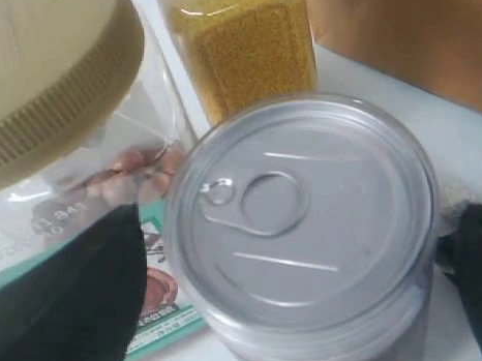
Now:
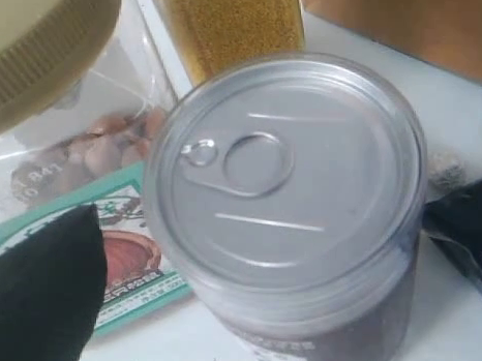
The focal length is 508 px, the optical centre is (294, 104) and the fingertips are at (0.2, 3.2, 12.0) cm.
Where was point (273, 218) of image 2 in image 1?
[289, 257]
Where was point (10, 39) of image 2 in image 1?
[43, 87]
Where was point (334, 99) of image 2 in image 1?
[347, 138]
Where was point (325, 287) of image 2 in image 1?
[341, 326]
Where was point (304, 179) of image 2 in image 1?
[319, 218]
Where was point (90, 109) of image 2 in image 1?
[112, 147]
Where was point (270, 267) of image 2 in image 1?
[286, 306]
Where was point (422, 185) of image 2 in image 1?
[435, 223]
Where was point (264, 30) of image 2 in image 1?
[278, 68]
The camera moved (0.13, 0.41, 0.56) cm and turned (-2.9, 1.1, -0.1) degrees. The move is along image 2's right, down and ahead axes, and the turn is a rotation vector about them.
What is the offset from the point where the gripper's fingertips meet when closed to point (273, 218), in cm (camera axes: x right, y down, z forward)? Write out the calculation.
In image 1: (289, 257)
Lens distortion: small
Corrected for the turn = (289, 257) rotated by (2.9, -1.1, 0.1) degrees = (279, 229)
Parallax in y = 229 - 218 = 11 px
Pixels from centre = 229 - 104 = 125 px
Depth = (focal length · move down - pixels from centre · move ahead) / parallax = (508 · 0.41 - 125 · 0.56) / 11 = (208.28 - 70) / 11 = 138.28 / 11 = 12.6 cm
Right of the camera = (x - centre x) · depth / focal length = (273 - 294) · 12.6 / 508 = -0.5 cm
Down from the camera = (y - centre y) · depth / focal length = (218 - 104) · 12.6 / 508 = 2.8 cm
Offset = (right, down, depth) - fingertips = (-0.5, 2.8, 12.6) - (0.2, 3.2, 12.0) = (-0.7, -0.4, 0.6) cm
Between the fingers? maybe
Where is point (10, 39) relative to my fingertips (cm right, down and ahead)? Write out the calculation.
In image 1: (43, 87)
Lens distortion: small
Corrected for the turn = (43, 87) rotated by (2.9, -1.1, 0.1) degrees = (30, 60)
Parallax in y = 60 - 39 = 21 px
Pixels from centre = 60 - 104 = -44 px
Depth = (focal length · move down - pixels from centre · move ahead) / parallax = (508 · 0.41 - (-44) · 0.56) / 21 = (208.28 - (-24.64)) / 21 = 232.92 / 21 = 11.1 cm
Right of the camera = (x - centre x) · depth / focal length = (10 - 294) · 11.1 / 508 = -6.2 cm
Down from the camera = (y - centre y) · depth / focal length = (39 - 104) · 11.1 / 508 = -1.4 cm
Offset = (right, down, depth) - fingertips = (-6.2, -1.4, 11.1) - (0.2, 3.2, 12.0) = (-6.4, -4.6, -0.9) cm
Between the fingers? no
